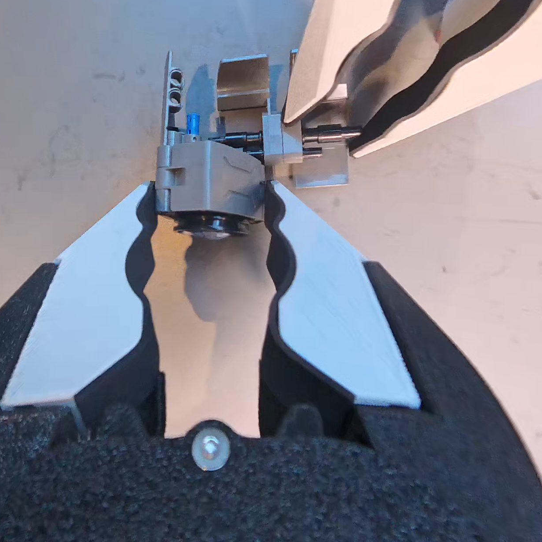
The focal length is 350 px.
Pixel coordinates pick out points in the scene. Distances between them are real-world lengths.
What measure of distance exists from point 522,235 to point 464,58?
8.6cm

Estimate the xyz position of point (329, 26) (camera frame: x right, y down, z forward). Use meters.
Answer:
(0.017, -0.073, 0.099)

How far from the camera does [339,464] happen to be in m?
0.06

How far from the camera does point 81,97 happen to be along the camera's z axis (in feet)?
0.49

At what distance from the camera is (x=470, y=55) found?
0.349 feet

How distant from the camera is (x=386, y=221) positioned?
0.538 feet

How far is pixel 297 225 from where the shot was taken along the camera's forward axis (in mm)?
109

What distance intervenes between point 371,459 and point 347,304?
3.4cm

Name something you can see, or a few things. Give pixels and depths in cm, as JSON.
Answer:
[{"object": "blue pin", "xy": [192, 123], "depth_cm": 12.7}, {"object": "curved grey panel", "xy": [243, 83], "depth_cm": 13.7}, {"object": "grey holed beam", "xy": [174, 90], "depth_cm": 12.2}]

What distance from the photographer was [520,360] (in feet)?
0.58

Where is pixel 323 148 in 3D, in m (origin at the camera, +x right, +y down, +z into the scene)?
(0.022, -0.055, 0.156)

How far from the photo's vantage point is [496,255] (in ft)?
0.55

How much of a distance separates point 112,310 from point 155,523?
1.64 inches

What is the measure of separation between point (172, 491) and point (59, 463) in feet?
0.05

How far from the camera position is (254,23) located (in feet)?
0.47
